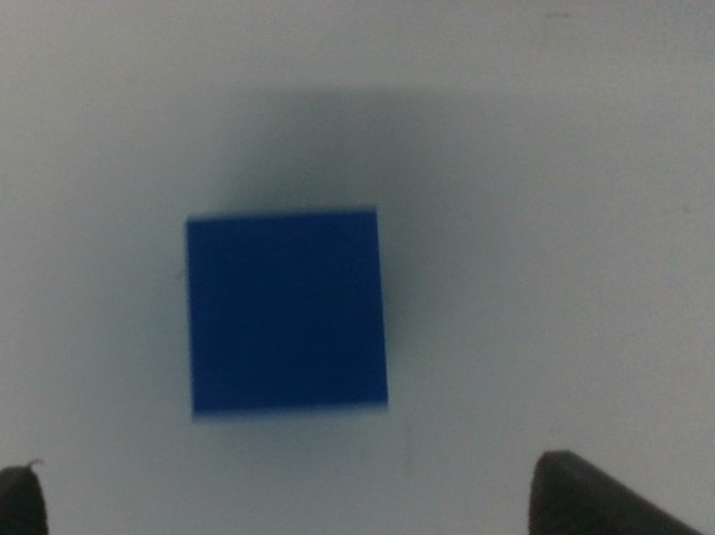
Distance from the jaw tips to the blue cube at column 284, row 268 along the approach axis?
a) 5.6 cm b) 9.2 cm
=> b)
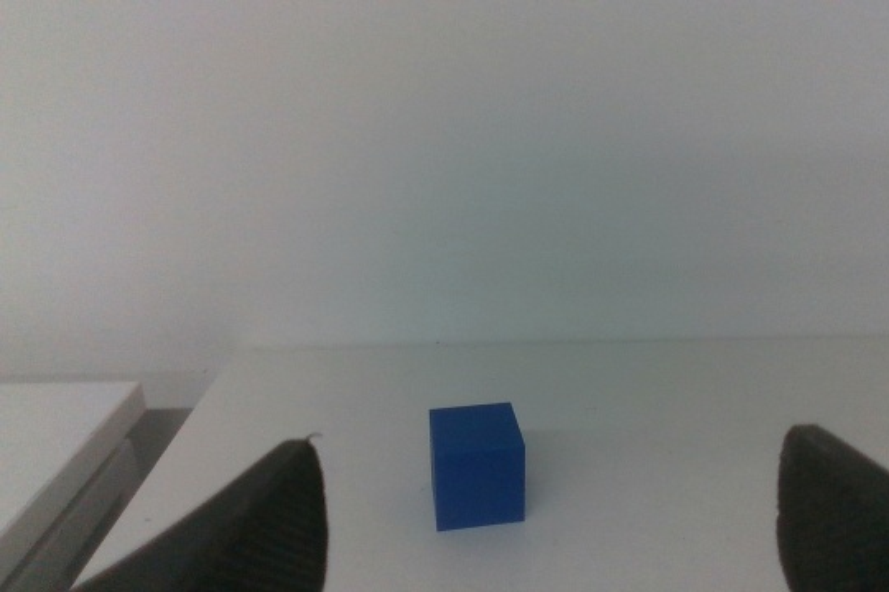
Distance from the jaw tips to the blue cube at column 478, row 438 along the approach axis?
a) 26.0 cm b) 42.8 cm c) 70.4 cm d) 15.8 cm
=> a)
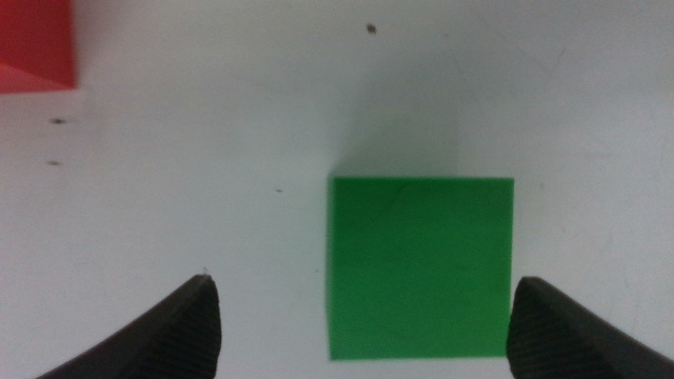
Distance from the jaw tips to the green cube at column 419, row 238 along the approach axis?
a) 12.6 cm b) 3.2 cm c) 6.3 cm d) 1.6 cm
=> b)
